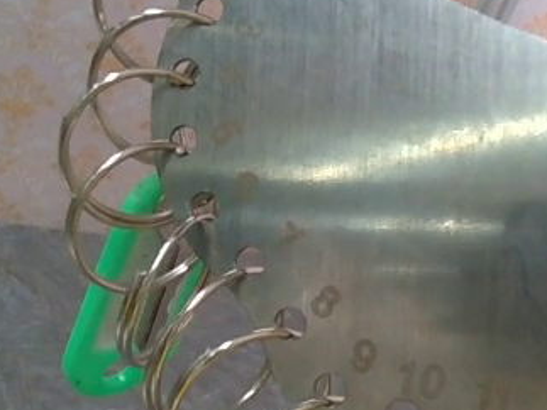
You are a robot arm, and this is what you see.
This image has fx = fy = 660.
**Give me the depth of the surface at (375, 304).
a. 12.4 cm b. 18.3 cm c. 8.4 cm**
c

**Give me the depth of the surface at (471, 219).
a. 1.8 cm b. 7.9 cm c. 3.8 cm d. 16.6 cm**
b

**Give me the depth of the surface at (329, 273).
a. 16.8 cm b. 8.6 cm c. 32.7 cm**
b

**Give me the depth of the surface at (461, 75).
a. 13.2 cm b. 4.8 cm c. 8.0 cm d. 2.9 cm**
c

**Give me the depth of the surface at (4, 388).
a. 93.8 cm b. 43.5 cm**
b

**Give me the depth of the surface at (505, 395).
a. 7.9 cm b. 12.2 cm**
a

